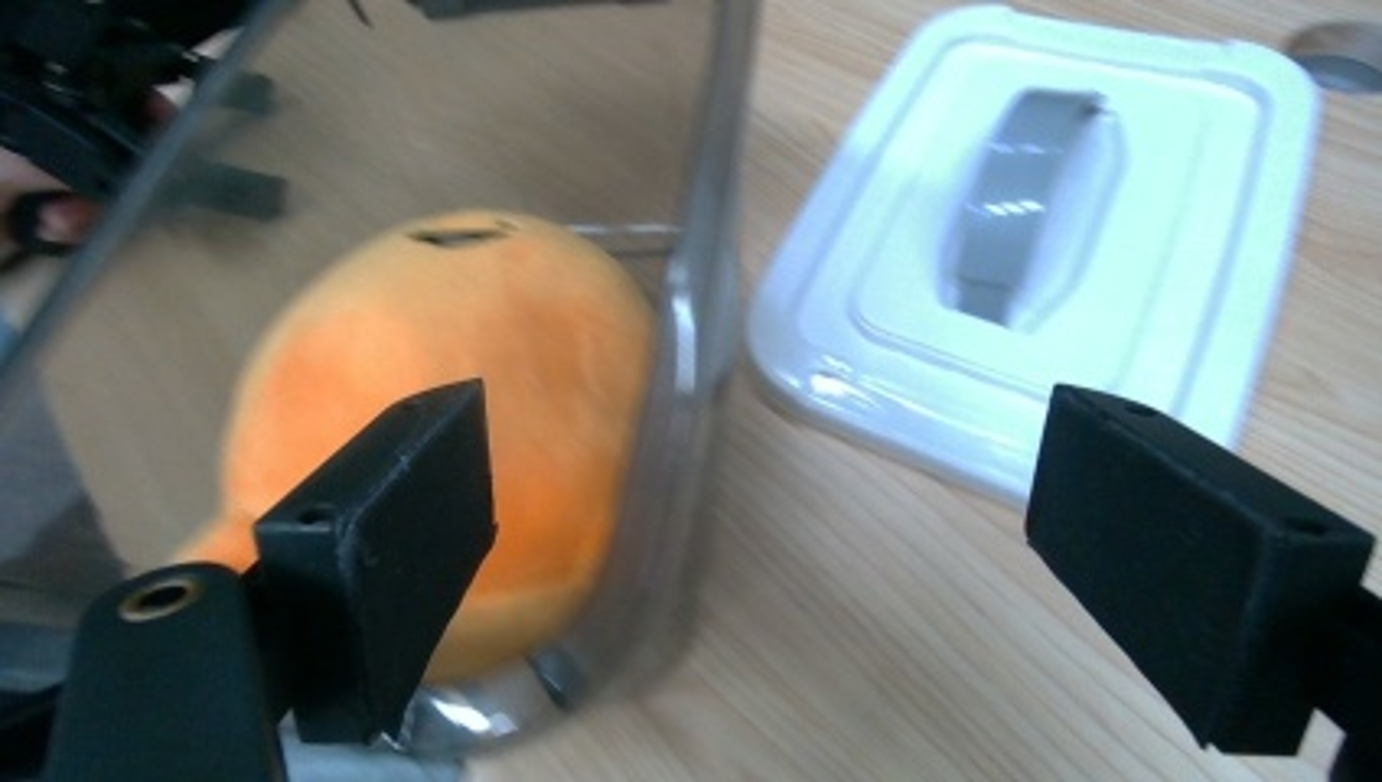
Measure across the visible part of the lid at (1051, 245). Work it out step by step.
Real size ≈ 17.1 cm
Edges: (827, 175), (1271, 315)
Size in pixels = √((1271 − 827)² + (315 − 175)²) = 466 px
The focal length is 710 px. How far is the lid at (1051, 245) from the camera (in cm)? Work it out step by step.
Depth = focal length × real size / size in pixels = 710 × 17.1 / 466 = 26.1 cm
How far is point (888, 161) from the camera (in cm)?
31.8
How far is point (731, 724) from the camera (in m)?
0.22
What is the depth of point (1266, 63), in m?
0.30
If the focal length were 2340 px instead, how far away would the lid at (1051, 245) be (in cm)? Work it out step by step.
Depth = focal length × real size / size in pixels = 2340 × 17.1 / 466 = 85.9 cm
